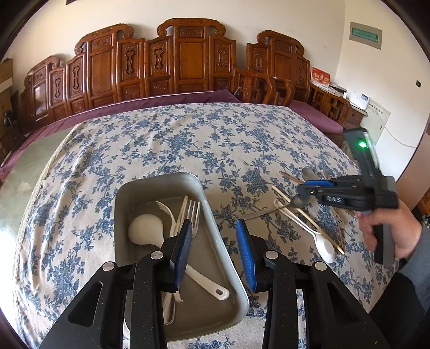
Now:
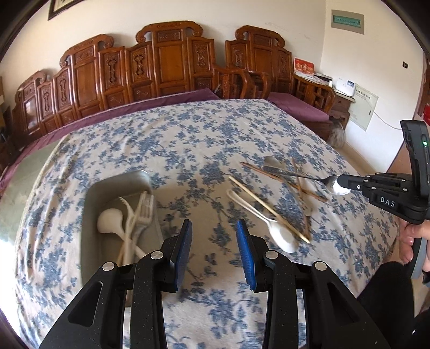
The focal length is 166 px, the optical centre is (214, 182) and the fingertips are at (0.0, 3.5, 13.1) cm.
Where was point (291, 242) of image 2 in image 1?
[332, 254]
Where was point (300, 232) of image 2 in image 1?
[337, 244]
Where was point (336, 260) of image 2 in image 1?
[363, 269]
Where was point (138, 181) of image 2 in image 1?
[179, 184]
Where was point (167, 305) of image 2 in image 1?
[225, 324]
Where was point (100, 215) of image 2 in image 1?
[133, 221]
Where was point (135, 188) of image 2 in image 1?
[174, 191]
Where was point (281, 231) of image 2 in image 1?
[325, 243]
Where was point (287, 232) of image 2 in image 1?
[329, 244]
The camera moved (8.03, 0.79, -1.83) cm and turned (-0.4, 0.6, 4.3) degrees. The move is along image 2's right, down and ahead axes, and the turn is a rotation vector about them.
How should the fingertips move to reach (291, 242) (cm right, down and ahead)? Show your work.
In image 1: (332, 254)
Lens distortion: too large to triangulate
Depth ≈ 22.0 cm
Right of the camera ≈ 11.7 cm
Down from the camera ≈ 9.1 cm
From the fingertips = (right, down, depth) - fingertips = (11.7, 9.1, 22.0) - (0.0, 3.5, 13.1) = (11.7, 5.6, 8.9) cm
Would the fingertips close on that exact spot? no
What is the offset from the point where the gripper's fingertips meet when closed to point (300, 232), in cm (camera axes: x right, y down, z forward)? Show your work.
In image 1: (337, 244)
Lens distortion: too large to triangulate
Depth ≈ 24.3 cm
Right of the camera ≈ 14.5 cm
Down from the camera ≈ 8.5 cm
From the fingertips = (right, down, depth) - fingertips = (14.5, 8.5, 24.3) - (0.0, 3.5, 13.1) = (14.5, 5.0, 11.2) cm
Would the fingertips close on that exact spot? no
